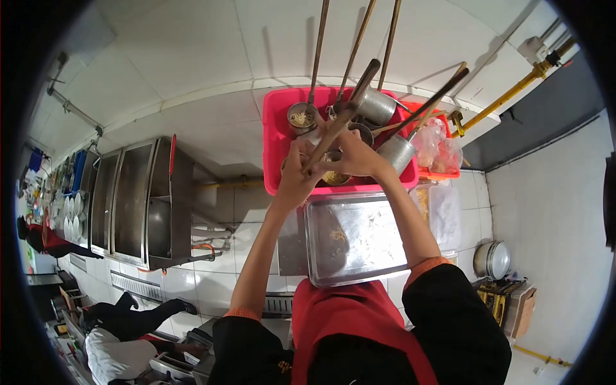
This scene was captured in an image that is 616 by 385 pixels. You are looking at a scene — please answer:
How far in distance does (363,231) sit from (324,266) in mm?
182

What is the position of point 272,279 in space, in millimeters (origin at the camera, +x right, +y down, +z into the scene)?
(-359, 601, 1429)

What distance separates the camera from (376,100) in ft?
1.67

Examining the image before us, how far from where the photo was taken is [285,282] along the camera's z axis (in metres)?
1.44

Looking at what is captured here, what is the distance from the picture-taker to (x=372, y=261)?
0.65 meters

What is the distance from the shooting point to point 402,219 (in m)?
0.37

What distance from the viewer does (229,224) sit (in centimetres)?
148.6

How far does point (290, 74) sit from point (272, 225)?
0.52 meters

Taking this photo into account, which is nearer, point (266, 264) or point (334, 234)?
point (266, 264)

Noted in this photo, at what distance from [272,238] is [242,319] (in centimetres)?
32.6

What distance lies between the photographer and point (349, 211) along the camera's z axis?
2.178ft

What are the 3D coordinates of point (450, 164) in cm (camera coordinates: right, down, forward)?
(50.7, -14.4, 62.7)

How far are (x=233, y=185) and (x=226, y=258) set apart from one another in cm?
60.4

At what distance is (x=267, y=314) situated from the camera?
4.696ft

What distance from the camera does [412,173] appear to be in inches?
22.44

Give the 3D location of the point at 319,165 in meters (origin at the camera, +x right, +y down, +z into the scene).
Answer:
(0.001, -0.070, 0.375)

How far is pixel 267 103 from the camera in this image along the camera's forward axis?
545 millimetres

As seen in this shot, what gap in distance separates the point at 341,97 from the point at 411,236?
1.561ft

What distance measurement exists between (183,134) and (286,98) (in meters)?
0.57
